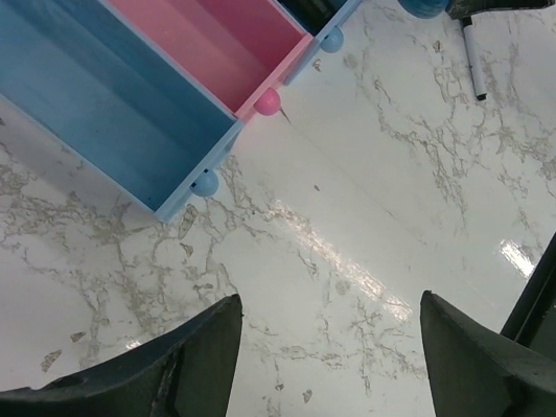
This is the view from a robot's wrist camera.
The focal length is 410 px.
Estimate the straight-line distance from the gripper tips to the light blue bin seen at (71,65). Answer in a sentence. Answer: The light blue bin seen at (71,65) sits 25.6 centimeters from the gripper's fingertips.
